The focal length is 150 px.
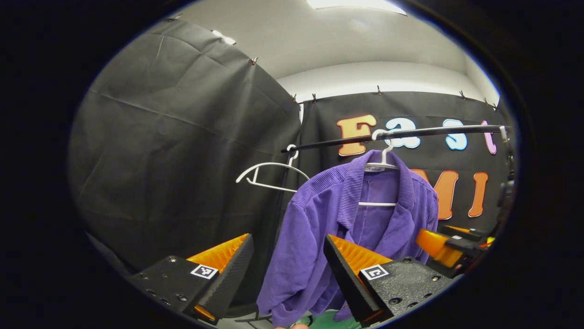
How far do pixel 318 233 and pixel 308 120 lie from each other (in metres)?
1.141

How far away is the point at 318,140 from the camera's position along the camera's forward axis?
112.7 centimetres

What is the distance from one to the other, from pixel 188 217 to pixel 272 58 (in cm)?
264.8

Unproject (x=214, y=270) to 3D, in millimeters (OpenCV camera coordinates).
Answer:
(-50, 77, 63)

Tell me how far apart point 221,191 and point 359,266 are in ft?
2.126

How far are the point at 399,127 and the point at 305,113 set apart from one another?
2.712 feet

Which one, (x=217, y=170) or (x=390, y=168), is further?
(x=217, y=170)

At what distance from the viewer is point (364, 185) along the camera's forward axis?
0.317m

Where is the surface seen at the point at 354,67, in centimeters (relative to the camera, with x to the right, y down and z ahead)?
(98.0, -172.9, 175.0)

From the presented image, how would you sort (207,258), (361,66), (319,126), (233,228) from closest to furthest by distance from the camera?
(207,258), (233,228), (319,126), (361,66)

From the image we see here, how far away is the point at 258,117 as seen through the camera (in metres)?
0.841

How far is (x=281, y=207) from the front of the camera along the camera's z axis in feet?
3.204

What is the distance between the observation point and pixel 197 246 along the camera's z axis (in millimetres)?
453

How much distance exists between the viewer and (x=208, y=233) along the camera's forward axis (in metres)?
0.516

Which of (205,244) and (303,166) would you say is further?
(303,166)

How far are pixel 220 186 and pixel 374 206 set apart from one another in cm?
59.5

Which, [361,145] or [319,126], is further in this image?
[319,126]

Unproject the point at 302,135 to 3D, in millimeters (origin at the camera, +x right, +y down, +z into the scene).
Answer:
(85, -281, 1241)

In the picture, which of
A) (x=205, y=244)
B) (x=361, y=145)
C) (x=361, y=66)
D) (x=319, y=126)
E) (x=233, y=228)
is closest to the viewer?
(x=205, y=244)

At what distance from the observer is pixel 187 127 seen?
46.8 centimetres

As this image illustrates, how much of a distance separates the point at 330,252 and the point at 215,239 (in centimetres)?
63.7

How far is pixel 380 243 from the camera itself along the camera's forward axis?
0.774ft

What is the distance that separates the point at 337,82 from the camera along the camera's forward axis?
6.137ft
